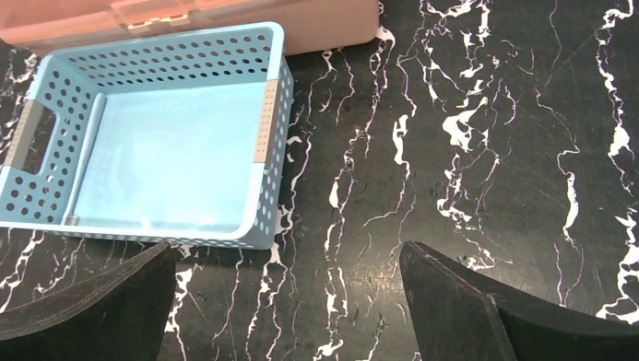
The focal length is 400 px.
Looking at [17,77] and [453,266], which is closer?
[453,266]

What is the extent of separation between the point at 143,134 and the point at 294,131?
19.1cm

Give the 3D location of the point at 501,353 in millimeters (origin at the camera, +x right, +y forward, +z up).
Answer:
(36, 79, -34)

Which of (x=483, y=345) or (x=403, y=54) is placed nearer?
(x=483, y=345)

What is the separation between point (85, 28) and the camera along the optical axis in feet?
1.306

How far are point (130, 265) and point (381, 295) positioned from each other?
26.7 centimetres

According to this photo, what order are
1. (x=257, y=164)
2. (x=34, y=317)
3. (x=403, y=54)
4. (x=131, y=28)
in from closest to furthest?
(x=34, y=317) → (x=257, y=164) → (x=131, y=28) → (x=403, y=54)

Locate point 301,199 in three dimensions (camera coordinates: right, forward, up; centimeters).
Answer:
(-1.9, 39.6, -1.9)

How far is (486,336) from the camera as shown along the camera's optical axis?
8.5 centimetres

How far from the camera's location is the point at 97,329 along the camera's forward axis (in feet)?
0.275

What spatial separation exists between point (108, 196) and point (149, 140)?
0.082 metres

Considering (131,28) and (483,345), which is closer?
(483,345)

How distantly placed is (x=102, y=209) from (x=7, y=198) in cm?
9.2

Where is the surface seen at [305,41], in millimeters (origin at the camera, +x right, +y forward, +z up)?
(-15, 428, 146)

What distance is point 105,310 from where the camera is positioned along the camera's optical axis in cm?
8.8

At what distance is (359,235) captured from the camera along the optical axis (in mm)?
369

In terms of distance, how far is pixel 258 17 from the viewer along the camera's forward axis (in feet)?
1.261

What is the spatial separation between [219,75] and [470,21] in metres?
0.272

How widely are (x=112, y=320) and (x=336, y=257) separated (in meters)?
0.286

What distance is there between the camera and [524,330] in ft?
0.236

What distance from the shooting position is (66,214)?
450 mm

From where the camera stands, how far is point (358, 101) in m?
0.421

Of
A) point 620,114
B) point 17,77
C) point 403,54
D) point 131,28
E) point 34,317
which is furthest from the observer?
point 17,77
